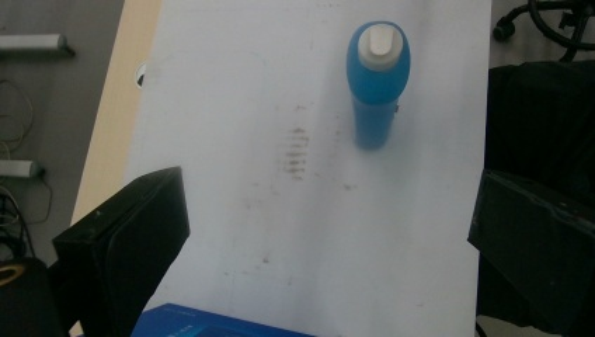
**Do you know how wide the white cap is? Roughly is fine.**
32 mm

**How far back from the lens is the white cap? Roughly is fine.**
219 mm

